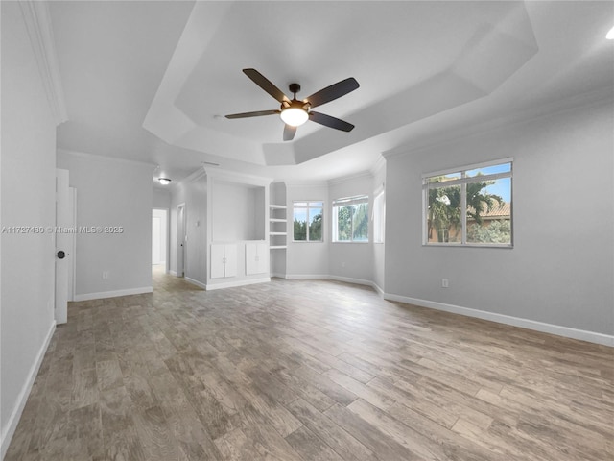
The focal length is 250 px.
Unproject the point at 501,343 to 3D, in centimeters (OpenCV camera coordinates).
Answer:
(214, 124, 275)

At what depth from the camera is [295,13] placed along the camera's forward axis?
6.68ft

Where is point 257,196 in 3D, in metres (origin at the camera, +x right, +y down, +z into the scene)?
(-1.39, -0.96, 7.05)

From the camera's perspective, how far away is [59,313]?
327 centimetres

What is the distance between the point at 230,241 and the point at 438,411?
17.1 feet

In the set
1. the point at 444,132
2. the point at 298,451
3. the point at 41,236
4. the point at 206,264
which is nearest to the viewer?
the point at 298,451

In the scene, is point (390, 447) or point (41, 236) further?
point (41, 236)

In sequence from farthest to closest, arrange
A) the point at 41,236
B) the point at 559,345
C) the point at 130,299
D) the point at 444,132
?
the point at 130,299 > the point at 444,132 > the point at 559,345 > the point at 41,236

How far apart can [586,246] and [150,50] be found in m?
4.96

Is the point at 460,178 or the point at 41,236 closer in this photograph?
the point at 41,236

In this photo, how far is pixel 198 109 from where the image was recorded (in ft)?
11.6

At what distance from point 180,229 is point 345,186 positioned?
16.5 ft

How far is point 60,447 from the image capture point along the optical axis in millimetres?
1354

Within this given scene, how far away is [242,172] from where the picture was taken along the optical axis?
5.96 m

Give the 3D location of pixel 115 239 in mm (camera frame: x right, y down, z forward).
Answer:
(-3759, 179, 4910)

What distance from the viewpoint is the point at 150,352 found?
8.13ft

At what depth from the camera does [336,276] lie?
6.82 metres

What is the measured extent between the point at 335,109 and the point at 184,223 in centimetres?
543

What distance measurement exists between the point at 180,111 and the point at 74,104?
3.85ft

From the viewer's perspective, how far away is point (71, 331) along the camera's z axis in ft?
9.95

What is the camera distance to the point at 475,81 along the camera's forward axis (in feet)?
9.01

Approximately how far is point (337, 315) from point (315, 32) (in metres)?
3.39

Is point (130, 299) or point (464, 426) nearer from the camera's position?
point (464, 426)
